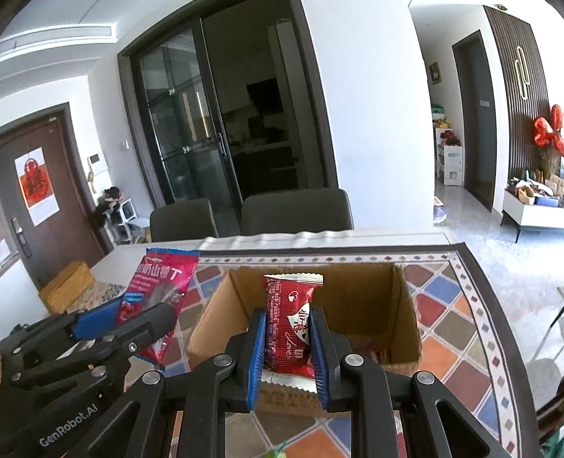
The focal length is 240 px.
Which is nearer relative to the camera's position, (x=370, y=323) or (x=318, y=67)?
(x=370, y=323)

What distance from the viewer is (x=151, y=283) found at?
138 mm

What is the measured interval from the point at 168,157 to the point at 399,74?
178.5cm

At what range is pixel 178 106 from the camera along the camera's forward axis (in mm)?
1557

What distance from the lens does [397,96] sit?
1.052 m

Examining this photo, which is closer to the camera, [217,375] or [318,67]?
[217,375]

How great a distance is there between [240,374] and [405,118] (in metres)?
1.407

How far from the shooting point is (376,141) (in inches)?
47.50

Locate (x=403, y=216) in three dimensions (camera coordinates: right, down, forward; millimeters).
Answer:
(754, -87, 1355)

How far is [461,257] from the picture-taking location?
0.453 meters

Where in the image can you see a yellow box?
(68, 282)

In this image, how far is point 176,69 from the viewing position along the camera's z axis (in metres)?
1.400

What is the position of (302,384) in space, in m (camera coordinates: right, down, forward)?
(0.009, 0.071, 0.093)

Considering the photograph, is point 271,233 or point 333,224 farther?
point 271,233

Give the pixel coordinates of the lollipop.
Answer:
[275,457]

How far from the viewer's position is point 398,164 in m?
1.227

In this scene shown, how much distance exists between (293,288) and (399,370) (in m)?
0.127

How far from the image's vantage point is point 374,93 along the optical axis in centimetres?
108.4

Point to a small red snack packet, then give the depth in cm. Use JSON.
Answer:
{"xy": [290, 321], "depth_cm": 10.5}

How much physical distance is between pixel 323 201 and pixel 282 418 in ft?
1.999
